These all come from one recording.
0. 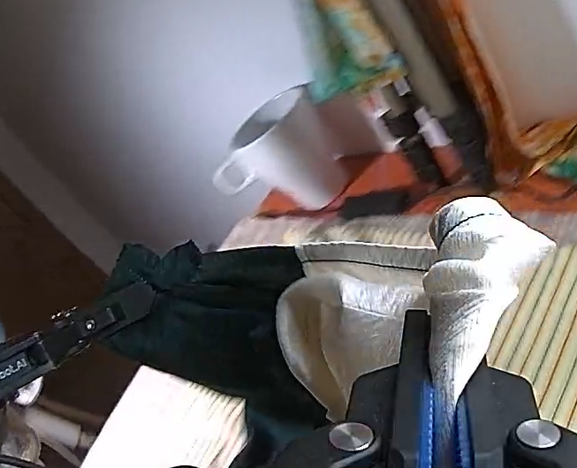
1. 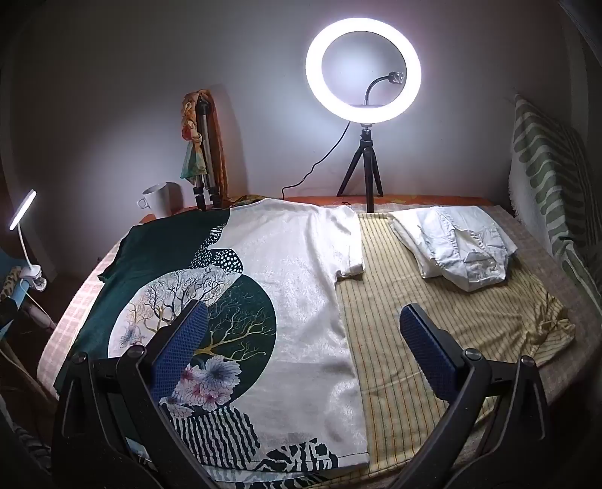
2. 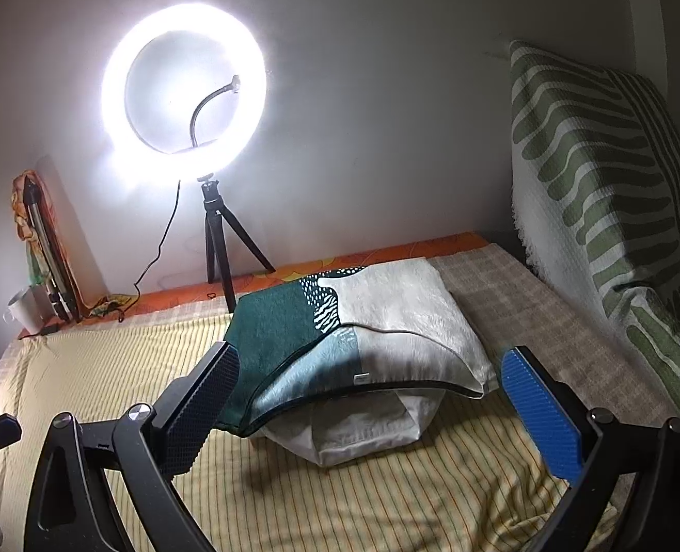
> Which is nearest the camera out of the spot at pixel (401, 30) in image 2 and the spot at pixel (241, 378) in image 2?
the spot at pixel (241, 378) in image 2
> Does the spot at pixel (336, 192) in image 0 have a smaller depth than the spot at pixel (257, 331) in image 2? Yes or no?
no
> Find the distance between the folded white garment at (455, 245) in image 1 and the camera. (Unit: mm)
354mm
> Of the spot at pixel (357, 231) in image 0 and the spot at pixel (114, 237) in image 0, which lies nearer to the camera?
the spot at pixel (357, 231) in image 0
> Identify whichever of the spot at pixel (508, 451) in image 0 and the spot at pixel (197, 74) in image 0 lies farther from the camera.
the spot at pixel (197, 74) in image 0
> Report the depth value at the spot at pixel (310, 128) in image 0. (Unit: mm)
492mm
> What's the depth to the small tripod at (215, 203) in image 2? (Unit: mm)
464mm
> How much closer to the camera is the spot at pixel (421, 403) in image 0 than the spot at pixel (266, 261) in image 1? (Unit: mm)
325mm
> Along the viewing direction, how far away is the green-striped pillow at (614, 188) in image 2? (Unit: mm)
345mm
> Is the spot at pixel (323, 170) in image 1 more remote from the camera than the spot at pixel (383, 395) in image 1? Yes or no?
yes
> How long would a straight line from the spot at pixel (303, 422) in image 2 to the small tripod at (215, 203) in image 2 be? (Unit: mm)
352mm
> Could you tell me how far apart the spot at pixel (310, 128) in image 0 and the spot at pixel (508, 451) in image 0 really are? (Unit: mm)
440mm
